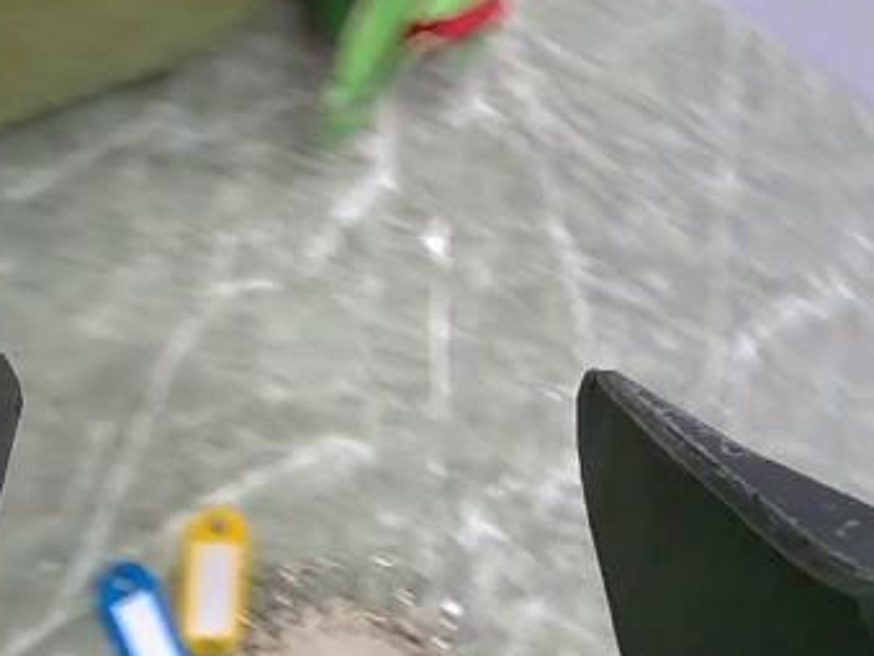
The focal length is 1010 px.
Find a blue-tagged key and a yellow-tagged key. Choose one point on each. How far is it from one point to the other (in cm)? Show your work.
Blue-tagged key: at (137, 616), depth ~ 32.5 cm
Yellow-tagged key: at (217, 541), depth ~ 34.8 cm
Difference in the image plane ~ 2.9 cm
Depth difference = 34.8 - 32.5 = 2.3 cm
Distance = sqrt(difference in the image plane**2 + depth difference**2) = sqrt(2.9**2 + 2.3**2) = 3.7 cm
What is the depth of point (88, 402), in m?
0.34
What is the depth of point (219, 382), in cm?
37.6
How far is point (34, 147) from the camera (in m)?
0.37
